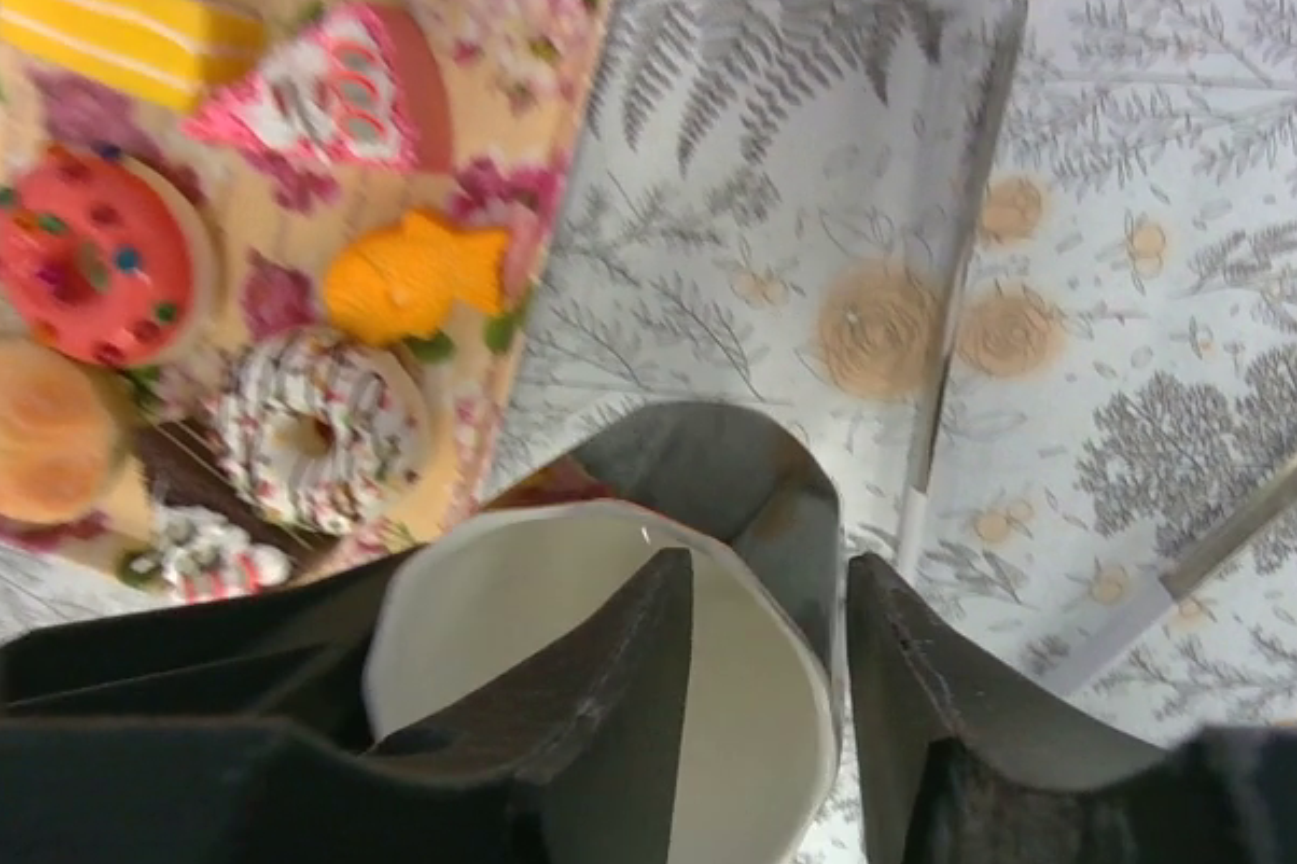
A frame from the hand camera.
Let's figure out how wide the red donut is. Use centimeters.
6.4 cm

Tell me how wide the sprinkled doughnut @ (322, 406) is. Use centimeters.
6.9 cm

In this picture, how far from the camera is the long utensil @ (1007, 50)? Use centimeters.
28.1 cm

